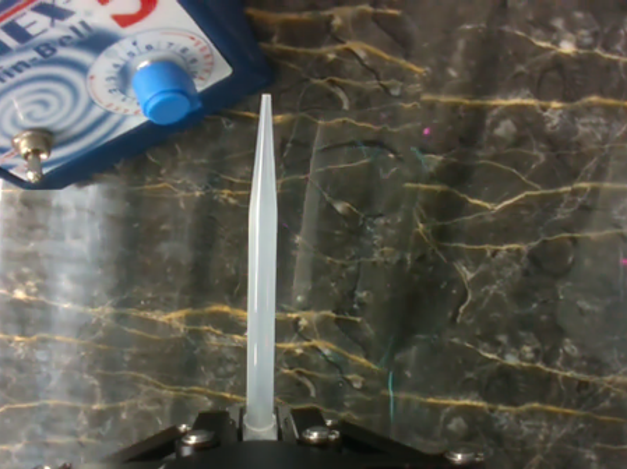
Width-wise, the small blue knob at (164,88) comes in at 0.9 inches.
